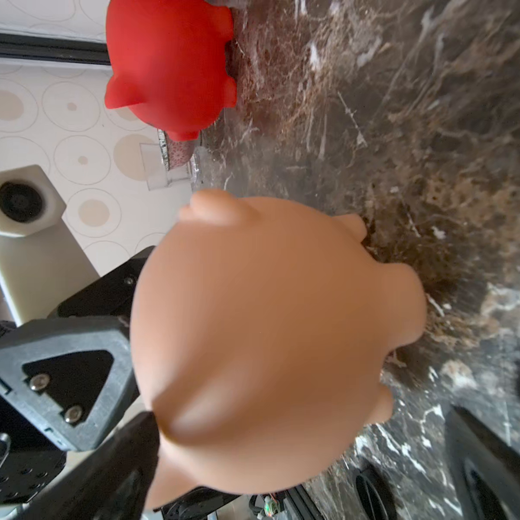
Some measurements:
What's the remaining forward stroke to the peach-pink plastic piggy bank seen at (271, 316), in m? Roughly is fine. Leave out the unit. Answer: 0.01
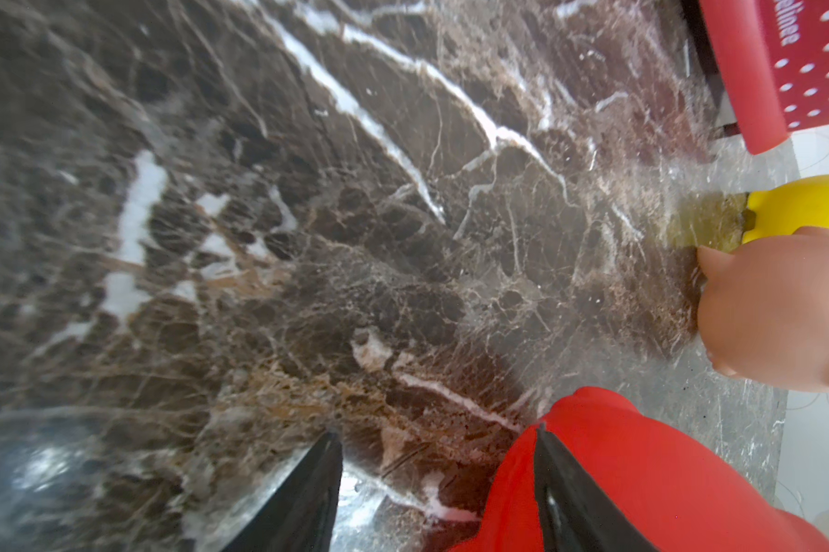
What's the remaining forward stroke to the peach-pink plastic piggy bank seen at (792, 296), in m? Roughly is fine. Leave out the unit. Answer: 0.13
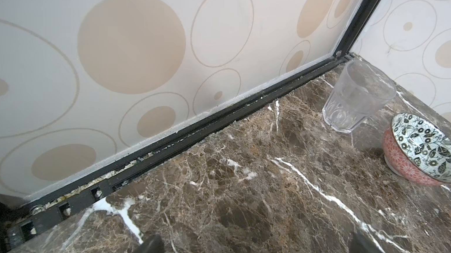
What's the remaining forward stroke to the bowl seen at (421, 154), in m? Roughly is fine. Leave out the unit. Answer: 0.22
